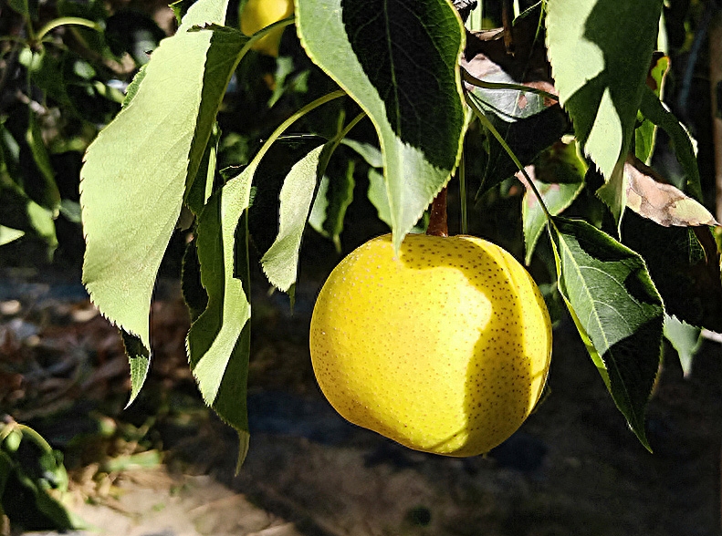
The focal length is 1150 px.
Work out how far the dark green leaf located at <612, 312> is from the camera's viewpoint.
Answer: 38.4 cm
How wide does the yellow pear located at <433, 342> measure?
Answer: 7.8 cm
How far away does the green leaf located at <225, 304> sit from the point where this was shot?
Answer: 37.3 cm
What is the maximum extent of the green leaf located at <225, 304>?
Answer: 9.3 cm
